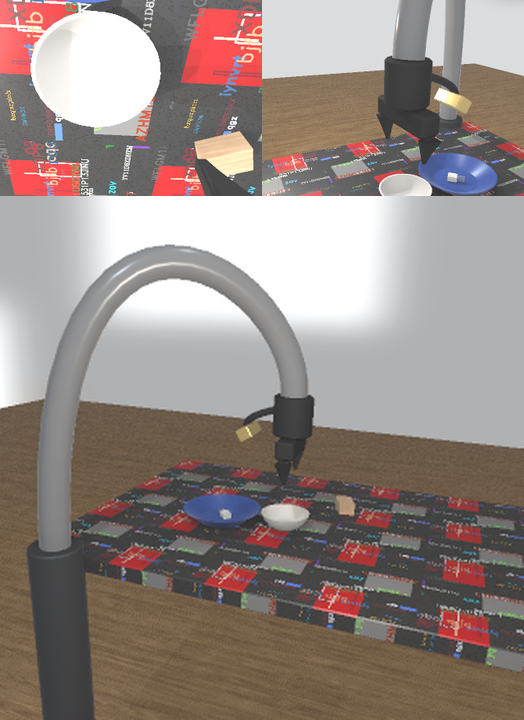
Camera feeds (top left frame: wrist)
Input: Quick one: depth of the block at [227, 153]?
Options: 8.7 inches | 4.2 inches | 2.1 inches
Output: 8.7 inches
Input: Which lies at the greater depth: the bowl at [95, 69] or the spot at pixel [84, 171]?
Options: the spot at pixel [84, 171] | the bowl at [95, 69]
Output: the spot at pixel [84, 171]
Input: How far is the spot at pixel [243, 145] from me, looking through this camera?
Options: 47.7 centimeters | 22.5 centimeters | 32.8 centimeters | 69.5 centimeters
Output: 22.5 centimeters
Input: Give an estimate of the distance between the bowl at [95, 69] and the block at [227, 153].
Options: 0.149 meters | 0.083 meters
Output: 0.149 meters
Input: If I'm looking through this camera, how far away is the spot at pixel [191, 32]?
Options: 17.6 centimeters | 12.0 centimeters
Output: 17.6 centimeters
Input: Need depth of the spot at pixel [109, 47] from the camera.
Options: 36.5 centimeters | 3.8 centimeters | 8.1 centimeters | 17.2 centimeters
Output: 17.2 centimeters
